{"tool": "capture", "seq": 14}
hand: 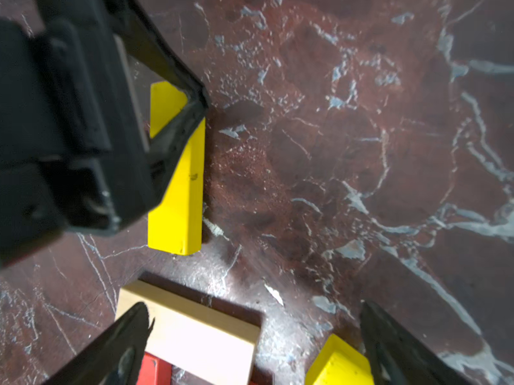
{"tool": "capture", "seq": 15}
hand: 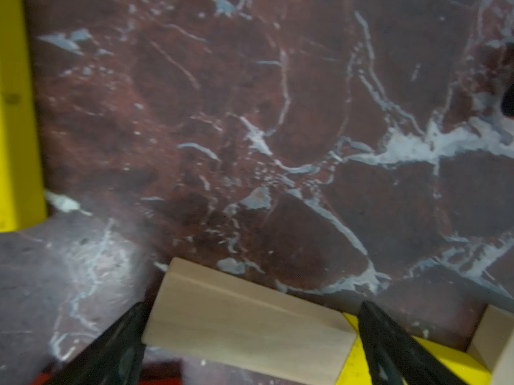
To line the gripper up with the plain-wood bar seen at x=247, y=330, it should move 0.3cm left and 0.1cm down.
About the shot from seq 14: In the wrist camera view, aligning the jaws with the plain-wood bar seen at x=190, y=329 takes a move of 3.7cm left and 3.3cm down.
